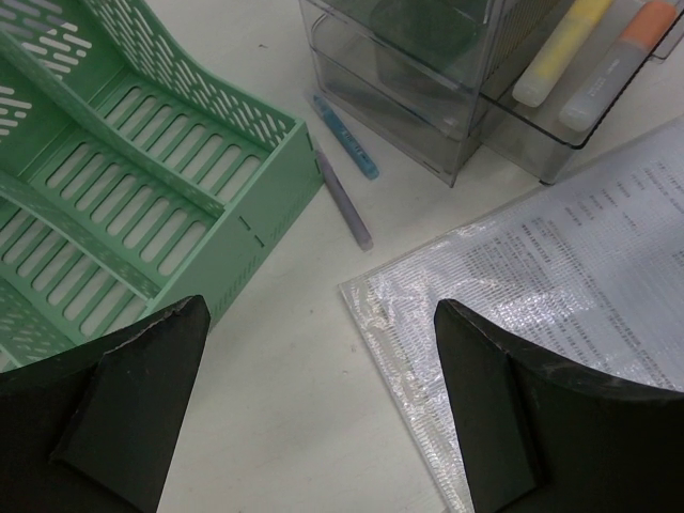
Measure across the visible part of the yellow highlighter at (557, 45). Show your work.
Physical span ≈ 2.4 cm
Opposite edges: (547, 38), (573, 56)
Apparent span = √((573 − 547)² + (56 − 38)²) = 32 px
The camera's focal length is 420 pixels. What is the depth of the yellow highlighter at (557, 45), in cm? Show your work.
Distance = focal length × physical span / apparent span = 420 × 2.4 / 32 = 31.5 cm
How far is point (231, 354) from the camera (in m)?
0.339
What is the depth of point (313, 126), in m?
0.400
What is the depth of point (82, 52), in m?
0.394
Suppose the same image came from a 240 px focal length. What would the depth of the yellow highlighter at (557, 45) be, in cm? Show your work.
Distance = focal length × physical span / apparent span = 240 × 2.4 / 32 = 18.0 cm
